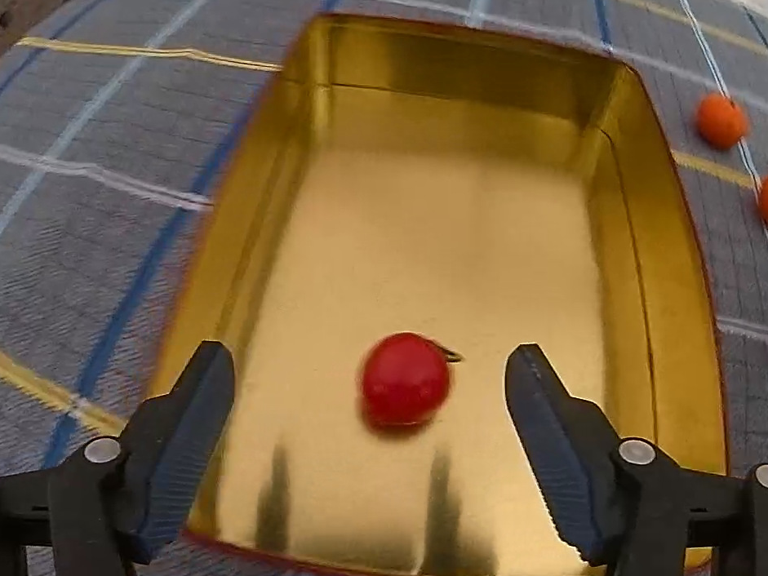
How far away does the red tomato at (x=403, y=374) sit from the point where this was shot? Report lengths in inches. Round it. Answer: about 6 inches
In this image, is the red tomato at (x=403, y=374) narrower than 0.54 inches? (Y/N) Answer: N
